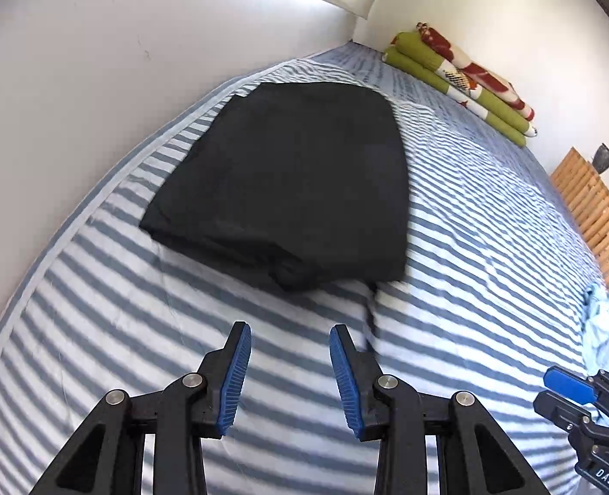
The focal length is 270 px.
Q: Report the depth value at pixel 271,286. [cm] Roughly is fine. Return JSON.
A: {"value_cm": 21}
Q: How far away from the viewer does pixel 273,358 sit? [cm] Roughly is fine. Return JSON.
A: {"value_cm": 18}
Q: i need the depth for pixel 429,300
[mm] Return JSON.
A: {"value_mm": 239}
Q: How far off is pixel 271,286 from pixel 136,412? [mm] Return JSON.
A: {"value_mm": 155}
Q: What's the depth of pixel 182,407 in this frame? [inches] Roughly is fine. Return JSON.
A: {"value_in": 2}
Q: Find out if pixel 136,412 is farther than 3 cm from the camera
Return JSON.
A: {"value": true}
